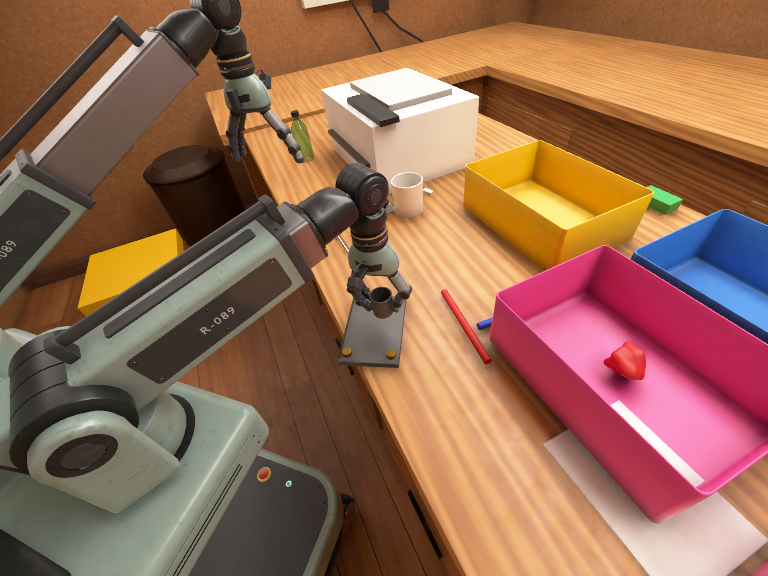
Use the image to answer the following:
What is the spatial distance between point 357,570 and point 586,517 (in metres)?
1.043

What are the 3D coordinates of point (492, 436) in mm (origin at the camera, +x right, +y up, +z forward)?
(176, -241, 580)

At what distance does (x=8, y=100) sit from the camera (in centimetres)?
197.3

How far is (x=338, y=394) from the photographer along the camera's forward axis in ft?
5.581

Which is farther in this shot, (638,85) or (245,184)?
(245,184)

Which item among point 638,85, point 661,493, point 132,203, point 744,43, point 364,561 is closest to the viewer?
point 661,493

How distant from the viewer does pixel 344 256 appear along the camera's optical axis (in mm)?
952

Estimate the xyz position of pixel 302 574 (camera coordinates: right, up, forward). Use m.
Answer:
(-0.232, -0.815, 1.018)

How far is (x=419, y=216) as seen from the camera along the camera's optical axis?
3.438ft

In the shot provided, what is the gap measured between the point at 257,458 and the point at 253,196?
2.184m

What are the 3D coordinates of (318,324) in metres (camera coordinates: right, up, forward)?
(-0.371, -0.207, 2.028)

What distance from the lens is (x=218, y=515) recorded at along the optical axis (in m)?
0.479

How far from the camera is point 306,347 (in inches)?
75.62

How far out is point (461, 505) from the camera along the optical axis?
51.6cm

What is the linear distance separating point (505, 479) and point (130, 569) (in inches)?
18.97

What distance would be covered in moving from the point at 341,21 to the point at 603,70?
1.685 metres

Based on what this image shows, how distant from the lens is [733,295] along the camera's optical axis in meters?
0.724

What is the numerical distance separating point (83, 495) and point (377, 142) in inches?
37.77

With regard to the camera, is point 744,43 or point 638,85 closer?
point 638,85

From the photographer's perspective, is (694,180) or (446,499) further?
(694,180)

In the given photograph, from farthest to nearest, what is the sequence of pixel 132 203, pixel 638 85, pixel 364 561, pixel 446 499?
pixel 132 203, pixel 638 85, pixel 364 561, pixel 446 499

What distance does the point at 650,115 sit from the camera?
1335mm

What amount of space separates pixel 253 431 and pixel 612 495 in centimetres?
51.8
